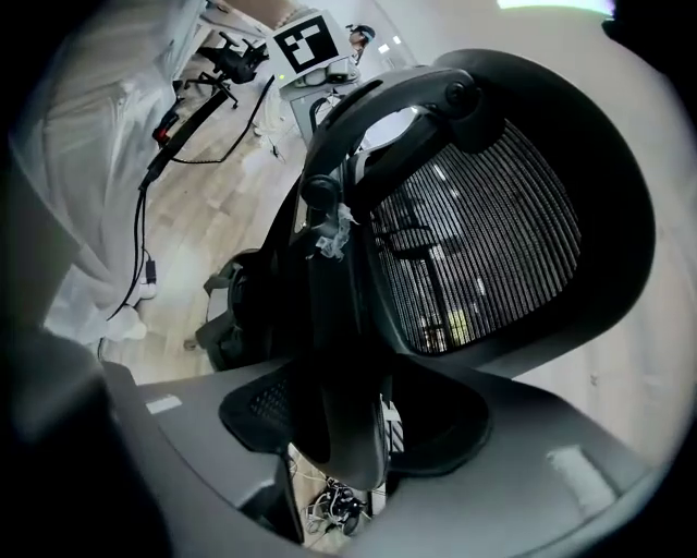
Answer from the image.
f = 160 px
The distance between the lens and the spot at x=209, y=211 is 85 cm.
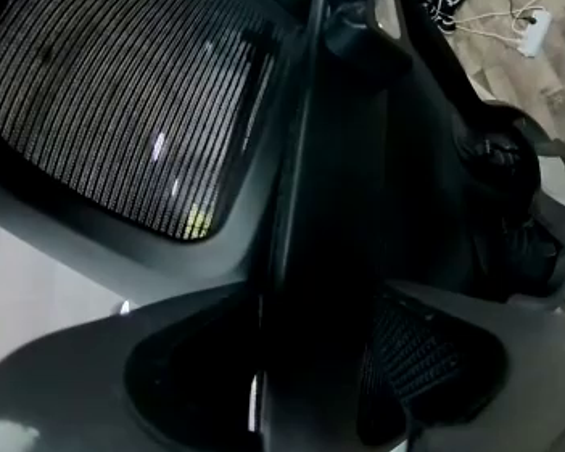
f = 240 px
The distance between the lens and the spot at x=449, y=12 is 86 cm.
